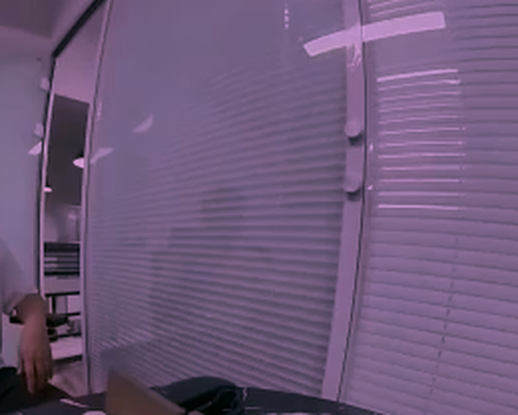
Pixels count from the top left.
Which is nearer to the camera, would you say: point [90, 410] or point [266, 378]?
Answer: Point [90, 410] is closer to the camera.
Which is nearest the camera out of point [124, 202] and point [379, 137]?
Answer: Point [379, 137] sits closer.
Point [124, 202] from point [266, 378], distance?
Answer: ~76.3 centimetres
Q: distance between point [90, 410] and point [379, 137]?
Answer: It comes to 66.0 centimetres.
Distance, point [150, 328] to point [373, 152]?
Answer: I'd say 77.7 centimetres.
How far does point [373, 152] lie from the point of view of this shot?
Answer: The camera is 55.0 centimetres from point [373, 152].
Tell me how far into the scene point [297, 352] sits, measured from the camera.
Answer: 55.9 centimetres, roughly.
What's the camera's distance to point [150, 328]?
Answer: Approximately 84.8 centimetres.
